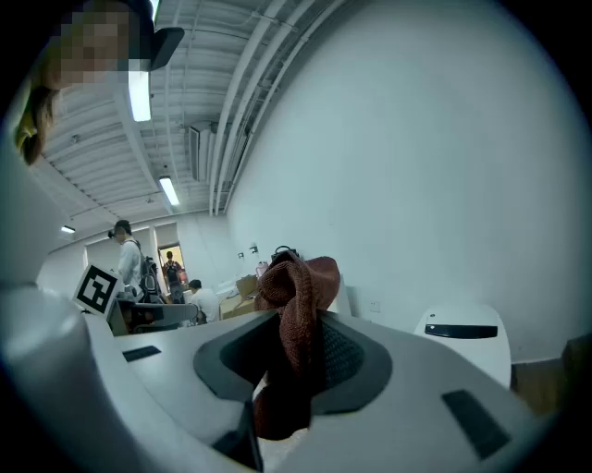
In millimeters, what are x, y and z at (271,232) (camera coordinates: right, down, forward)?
(-323, -100, 1771)

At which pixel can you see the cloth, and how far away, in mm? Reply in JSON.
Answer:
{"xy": [296, 306], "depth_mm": 90}

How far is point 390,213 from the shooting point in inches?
25.96

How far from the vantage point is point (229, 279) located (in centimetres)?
377.1

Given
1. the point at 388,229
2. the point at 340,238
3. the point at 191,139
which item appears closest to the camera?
the point at 388,229

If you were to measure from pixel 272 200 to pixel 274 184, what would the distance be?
19.6cm

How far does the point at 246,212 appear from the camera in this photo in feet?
7.85

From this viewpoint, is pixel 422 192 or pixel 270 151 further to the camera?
pixel 270 151

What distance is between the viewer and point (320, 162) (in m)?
0.95

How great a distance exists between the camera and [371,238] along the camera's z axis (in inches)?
30.67

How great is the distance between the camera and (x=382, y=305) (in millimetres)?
773

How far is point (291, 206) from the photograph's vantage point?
4.378ft

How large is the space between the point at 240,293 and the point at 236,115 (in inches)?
74.50

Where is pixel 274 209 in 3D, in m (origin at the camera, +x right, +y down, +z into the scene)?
(-0.263, -0.364, 1.608)

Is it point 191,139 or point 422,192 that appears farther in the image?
point 191,139

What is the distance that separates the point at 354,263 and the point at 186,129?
2.57 m

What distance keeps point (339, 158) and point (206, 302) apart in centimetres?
228.6

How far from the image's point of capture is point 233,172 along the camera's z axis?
2398 millimetres
